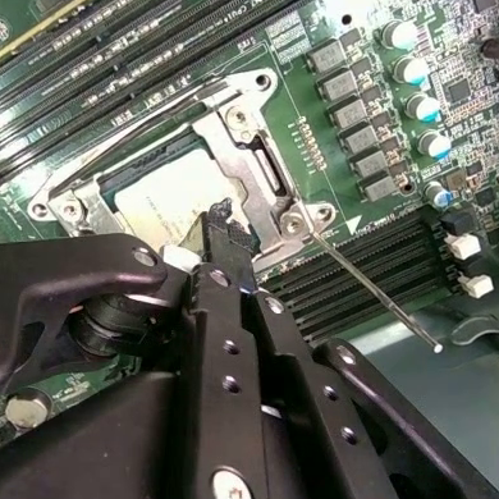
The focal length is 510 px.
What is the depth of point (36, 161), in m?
0.183
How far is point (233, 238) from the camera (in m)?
0.165
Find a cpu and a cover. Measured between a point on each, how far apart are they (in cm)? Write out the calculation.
Cpu: at (163, 196), depth ≈ 18.4 cm
Cover: at (265, 172), depth ≈ 18.2 cm
Difference in the image plane ≈ 3.8 cm
Depth difference = 18.4 - 18.2 = 0.2 cm
Distance = √(difference in the image plane² + depth difference²) = √(3.8² + 0.2²) = 3.8 cm
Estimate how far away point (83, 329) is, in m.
0.116
